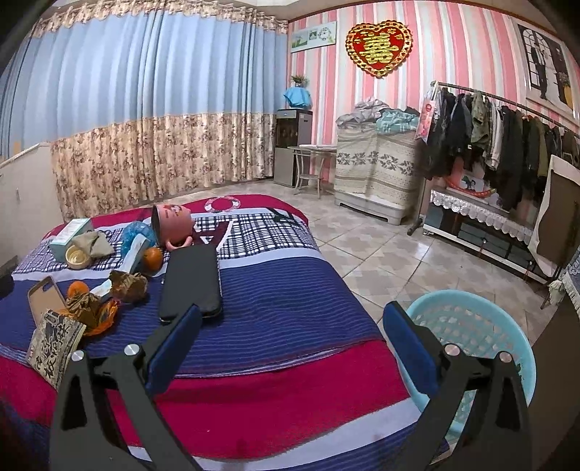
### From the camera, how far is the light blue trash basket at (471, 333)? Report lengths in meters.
roughly 0.27 meters

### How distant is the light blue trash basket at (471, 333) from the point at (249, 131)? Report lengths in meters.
roughly 2.90 meters

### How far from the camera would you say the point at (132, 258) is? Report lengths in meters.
roughly 0.27 meters

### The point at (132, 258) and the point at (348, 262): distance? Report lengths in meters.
roughly 1.16 meters

